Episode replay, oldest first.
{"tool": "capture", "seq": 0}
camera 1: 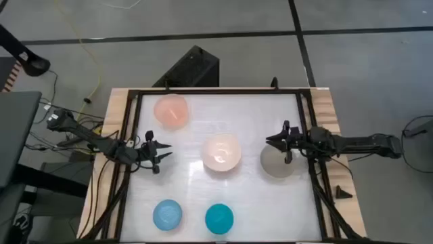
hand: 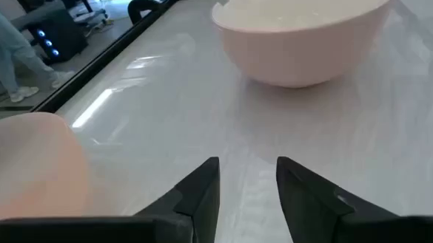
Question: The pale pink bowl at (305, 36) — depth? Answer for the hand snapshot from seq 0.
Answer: ~19.9 cm

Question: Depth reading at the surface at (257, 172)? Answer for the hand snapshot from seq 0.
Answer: ~20.2 cm

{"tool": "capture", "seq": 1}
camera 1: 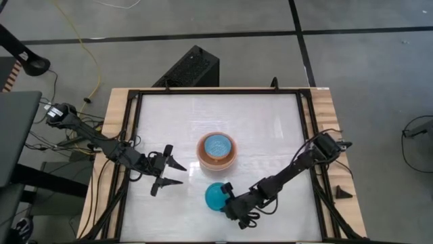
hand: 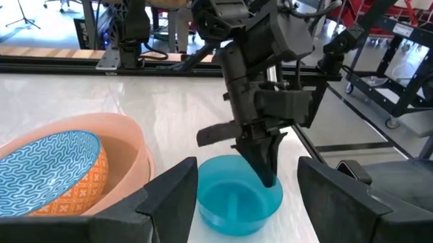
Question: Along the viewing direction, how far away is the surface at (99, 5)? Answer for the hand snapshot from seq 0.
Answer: ~356.4 cm

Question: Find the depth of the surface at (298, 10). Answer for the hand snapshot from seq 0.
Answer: ~32.1 cm

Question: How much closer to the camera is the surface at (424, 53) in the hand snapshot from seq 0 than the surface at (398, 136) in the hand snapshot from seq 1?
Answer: 195.4 cm

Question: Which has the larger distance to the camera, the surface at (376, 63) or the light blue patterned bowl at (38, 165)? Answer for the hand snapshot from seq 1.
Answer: The surface at (376, 63)

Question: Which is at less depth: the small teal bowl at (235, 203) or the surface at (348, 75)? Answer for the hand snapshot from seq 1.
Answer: The small teal bowl at (235, 203)

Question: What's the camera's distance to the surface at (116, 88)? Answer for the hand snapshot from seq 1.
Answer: ~59.0 cm

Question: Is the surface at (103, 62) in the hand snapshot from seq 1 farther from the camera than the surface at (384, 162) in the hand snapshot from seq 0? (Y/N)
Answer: Y

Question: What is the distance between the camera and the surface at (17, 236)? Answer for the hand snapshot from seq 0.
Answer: ~3.7 cm

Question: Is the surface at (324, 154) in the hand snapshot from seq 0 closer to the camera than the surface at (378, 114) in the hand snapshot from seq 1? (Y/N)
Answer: Y

